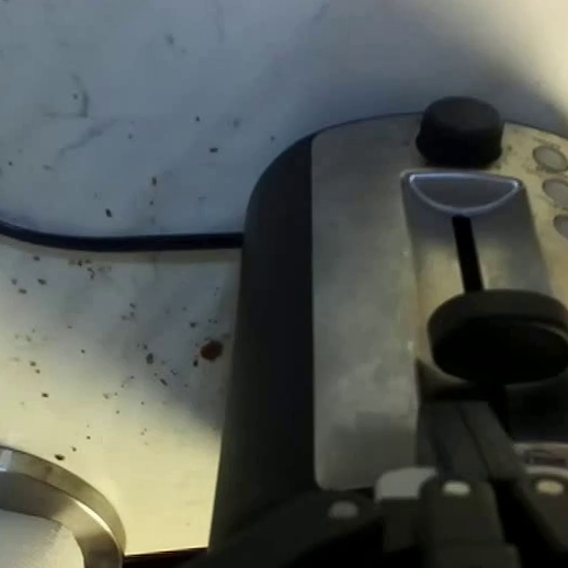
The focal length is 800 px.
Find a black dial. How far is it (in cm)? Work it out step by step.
Position in the image: (461, 132)
Opposite edges: (418, 132), (502, 132)
Size in pixels = 502 - 418 = 84 px
Physical size ~ 2.8 cm
Distance = focal length * physical size / size in pixels = 800 * 2.8 / 84 = 26.7 cm
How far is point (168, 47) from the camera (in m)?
0.292
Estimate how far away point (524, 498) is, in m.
0.127
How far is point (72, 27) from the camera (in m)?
0.288
